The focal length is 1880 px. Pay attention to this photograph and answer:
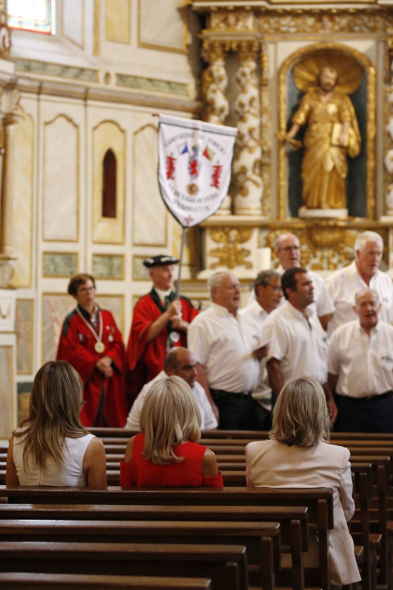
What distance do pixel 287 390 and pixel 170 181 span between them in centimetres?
700

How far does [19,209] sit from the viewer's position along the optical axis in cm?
1953

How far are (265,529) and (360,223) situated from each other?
56.4ft

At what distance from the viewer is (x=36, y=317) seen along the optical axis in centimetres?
1950

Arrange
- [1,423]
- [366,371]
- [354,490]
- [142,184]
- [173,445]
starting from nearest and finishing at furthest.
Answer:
[173,445]
[354,490]
[366,371]
[1,423]
[142,184]

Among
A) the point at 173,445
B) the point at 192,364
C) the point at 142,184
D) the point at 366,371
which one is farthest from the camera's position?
the point at 142,184

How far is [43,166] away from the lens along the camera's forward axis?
65.4 feet

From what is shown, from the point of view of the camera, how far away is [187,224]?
13555mm

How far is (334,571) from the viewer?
22.0 feet

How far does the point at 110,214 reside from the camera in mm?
21109

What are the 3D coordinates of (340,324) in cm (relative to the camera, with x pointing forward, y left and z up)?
(1431, -109, -22)

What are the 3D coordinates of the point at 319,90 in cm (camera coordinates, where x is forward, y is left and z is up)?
(2236, -146, 242)

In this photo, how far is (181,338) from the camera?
14094 mm

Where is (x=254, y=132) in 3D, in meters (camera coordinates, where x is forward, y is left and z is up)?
(21.81, -0.67, 1.88)

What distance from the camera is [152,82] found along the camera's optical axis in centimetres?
2139

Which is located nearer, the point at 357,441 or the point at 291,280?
the point at 357,441

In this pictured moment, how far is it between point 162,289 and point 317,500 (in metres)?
8.06

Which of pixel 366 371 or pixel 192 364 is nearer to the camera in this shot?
pixel 192 364

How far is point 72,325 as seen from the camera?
14422mm

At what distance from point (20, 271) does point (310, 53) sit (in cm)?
505

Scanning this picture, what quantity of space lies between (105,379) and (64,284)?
225 inches

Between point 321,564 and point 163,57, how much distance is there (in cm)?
1577

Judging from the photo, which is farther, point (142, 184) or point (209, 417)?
point (142, 184)
